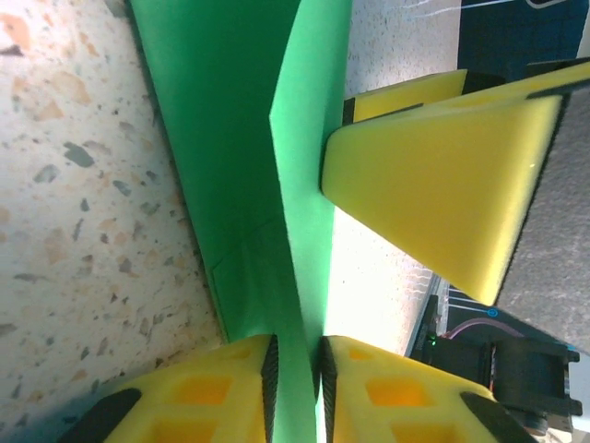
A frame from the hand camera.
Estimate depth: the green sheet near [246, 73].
around 6.3 cm
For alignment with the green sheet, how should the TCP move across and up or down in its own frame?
left 1.0 cm / up 6.7 cm
